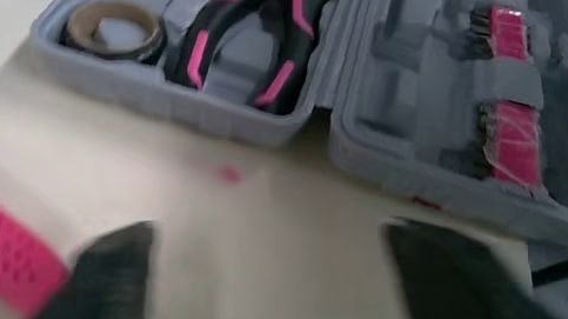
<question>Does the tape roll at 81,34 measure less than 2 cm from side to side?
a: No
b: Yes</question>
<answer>a: No</answer>
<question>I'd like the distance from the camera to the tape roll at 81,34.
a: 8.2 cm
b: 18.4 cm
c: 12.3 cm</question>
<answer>b: 18.4 cm</answer>
